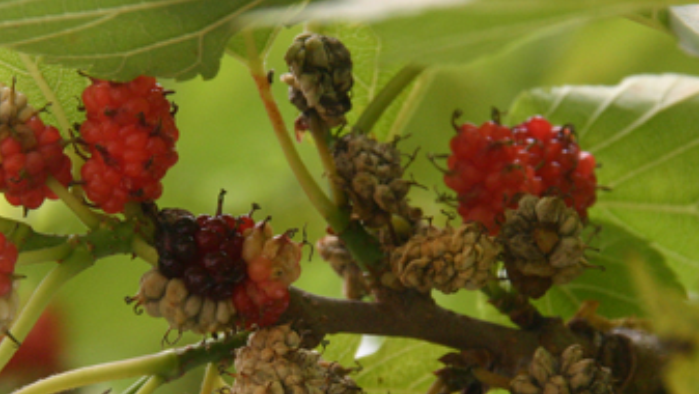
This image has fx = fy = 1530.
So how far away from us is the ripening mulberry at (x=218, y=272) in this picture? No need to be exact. 14cm.
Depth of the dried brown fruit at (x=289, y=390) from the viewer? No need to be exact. 14cm.
